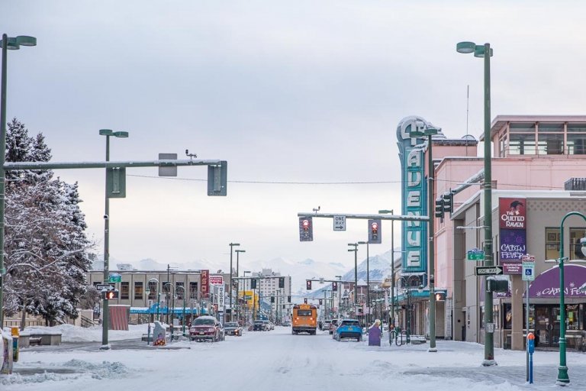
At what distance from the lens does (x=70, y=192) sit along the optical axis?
257ft

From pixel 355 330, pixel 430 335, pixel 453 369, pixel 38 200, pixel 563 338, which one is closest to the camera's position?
pixel 563 338

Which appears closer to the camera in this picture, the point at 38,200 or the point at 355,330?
the point at 38,200

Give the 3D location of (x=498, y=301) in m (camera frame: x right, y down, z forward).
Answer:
(11.65, 5.99, 50.94)

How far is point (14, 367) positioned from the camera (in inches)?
1159

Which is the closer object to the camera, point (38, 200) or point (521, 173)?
point (38, 200)

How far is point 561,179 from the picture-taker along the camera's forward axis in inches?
2901

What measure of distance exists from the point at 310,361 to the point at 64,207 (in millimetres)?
42123

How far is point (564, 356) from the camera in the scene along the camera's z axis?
23.5m

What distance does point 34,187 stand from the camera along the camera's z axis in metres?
51.8

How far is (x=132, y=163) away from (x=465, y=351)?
2415 centimetres

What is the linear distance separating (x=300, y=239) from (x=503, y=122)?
37627 mm

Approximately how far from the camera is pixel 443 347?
172 ft

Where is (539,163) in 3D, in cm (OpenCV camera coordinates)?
(2028, -261, 7406)

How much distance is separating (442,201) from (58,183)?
32.7m

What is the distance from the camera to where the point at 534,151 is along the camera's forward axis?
76438 millimetres

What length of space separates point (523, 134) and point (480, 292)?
24.1 metres

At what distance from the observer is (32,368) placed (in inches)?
1149

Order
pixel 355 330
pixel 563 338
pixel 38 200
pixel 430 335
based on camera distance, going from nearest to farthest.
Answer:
pixel 563 338 < pixel 430 335 < pixel 38 200 < pixel 355 330

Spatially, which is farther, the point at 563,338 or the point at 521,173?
the point at 521,173

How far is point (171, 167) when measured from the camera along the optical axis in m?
28.1

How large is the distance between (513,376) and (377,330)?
27.1m

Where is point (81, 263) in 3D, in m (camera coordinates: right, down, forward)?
(-17.17, 5.54, 72.88)
